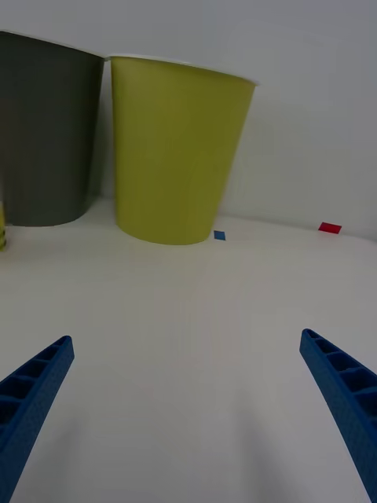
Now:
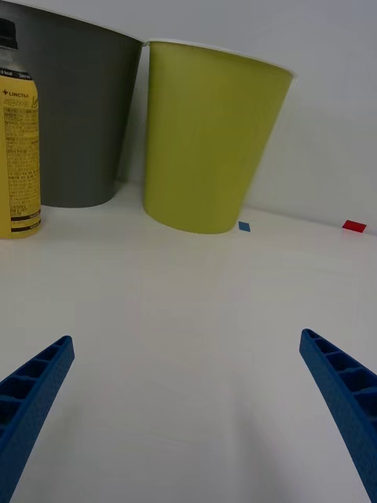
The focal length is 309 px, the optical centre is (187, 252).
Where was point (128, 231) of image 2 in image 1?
[100, 247]
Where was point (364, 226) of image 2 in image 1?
[339, 227]
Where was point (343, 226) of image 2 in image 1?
[319, 229]
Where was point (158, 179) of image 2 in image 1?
[129, 193]
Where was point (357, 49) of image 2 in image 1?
[317, 58]
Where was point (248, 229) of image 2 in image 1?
[224, 238]
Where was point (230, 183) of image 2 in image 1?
[201, 193]
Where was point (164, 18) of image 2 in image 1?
[127, 33]
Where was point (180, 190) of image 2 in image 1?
[151, 203]
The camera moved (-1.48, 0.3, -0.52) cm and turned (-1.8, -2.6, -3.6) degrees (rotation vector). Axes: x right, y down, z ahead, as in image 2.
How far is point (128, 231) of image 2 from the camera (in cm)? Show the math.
Same point in image 1: (100, 247)
Lens distortion: small
Without the rotation = (100, 247) rotated by (1.8, 2.6, 3.6) degrees = (116, 232)
Disparity in x = 116 - 128 = -12 px
Pixels from centre = 116 - 187 = -71 px
Depth = (focal length * move right - pixels from centre * move ahead) / disparity = (309 * (-1.48) - (-71) * (-0.52)) / (-12) = (-457.32 - 36.92) / (-12) = -494.24 / (-12) = 41.2 cm
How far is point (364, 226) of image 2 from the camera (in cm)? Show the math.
Same point in image 1: (339, 227)
Lens distortion: small
Without the rotation = (339, 227) rotated by (1.8, 2.6, 3.6) degrees = (359, 227)
Disparity in x = 359 - 364 = -5 px, too small to triangulate
Depth ~ 62.5 cm
